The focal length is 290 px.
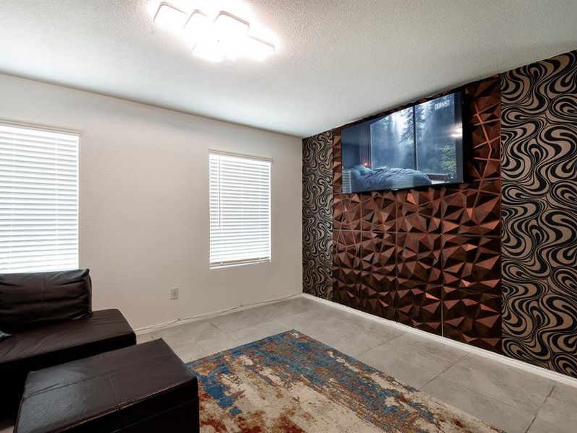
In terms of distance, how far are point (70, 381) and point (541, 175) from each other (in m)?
3.49

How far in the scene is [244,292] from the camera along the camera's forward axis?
13.6ft

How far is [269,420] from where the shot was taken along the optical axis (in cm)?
188

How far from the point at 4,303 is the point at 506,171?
13.7 feet

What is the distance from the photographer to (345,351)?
9.24 feet

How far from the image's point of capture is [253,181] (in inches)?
169

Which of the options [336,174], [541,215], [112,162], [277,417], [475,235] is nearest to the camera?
[277,417]

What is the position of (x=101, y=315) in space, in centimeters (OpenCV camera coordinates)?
(-161, 85, 262)

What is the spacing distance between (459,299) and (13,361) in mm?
3498

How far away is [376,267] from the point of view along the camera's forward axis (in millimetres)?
3643

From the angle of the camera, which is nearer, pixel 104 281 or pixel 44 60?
pixel 44 60

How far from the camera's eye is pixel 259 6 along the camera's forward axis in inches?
70.5

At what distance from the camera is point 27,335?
2.17 meters

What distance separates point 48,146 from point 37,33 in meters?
1.14

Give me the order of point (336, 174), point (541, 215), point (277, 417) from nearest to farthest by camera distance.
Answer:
point (277, 417)
point (541, 215)
point (336, 174)

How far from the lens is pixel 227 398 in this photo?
6.93 feet

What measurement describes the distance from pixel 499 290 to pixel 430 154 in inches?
56.2

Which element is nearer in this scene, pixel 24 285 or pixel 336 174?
pixel 24 285

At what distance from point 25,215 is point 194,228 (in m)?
1.55

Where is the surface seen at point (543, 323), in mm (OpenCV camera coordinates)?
(2082, 873, 2292)

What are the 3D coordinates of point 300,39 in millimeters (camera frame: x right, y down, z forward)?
(90, -1275, 2109)

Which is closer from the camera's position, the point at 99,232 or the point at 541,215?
the point at 541,215

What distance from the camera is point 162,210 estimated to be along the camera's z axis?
3507mm
